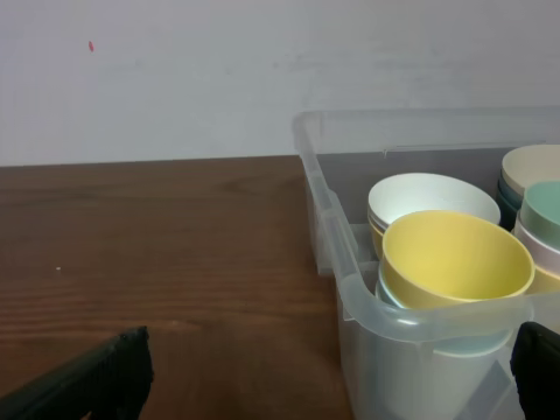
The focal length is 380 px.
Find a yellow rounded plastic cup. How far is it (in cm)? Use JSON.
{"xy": [455, 261], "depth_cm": 22.5}
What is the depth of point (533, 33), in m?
0.563
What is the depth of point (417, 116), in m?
0.387
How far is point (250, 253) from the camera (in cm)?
39.8
